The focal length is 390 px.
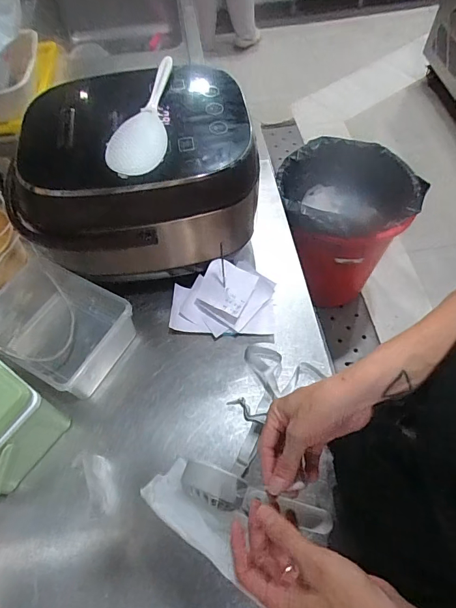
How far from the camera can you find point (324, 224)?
1.16 meters

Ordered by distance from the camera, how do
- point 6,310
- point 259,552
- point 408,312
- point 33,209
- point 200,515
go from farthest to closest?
point 408,312 > point 6,310 > point 33,209 > point 200,515 > point 259,552

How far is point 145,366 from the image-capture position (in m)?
0.63

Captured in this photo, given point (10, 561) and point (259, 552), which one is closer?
point (259, 552)

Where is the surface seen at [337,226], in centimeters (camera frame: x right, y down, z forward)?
(32.3, -22.9, 115.4)

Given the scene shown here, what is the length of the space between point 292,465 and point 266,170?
61.0 cm

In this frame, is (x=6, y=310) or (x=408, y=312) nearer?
(x=6, y=310)

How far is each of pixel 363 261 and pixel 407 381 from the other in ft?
3.02

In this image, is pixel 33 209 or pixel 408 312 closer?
pixel 33 209

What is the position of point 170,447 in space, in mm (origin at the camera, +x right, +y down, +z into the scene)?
(-83, 206, 561)

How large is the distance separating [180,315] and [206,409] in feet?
0.50

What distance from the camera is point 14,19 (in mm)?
687

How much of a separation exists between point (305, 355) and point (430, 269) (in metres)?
1.25

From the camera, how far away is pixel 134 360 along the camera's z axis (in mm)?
634

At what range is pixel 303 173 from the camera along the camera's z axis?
1.36 m

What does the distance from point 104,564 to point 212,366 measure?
0.967 feet

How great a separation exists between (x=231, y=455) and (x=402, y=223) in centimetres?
91.9

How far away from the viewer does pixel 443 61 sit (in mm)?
2002

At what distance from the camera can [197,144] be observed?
503 mm

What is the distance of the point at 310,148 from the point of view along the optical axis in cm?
132.6

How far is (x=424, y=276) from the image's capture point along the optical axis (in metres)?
1.60

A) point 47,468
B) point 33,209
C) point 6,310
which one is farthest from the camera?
point 6,310

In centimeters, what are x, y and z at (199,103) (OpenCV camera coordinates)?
(-4.0, -28.0, 54.7)
